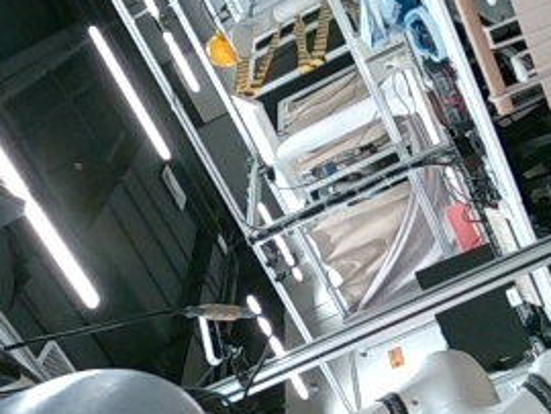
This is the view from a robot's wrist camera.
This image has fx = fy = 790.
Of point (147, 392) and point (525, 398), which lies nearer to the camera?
Point (147, 392).
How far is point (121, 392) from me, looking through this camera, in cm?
Roughly 16.9 cm.
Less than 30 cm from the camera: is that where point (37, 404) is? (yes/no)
Yes.
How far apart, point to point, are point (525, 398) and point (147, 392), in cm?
Roughly 74.6 cm.
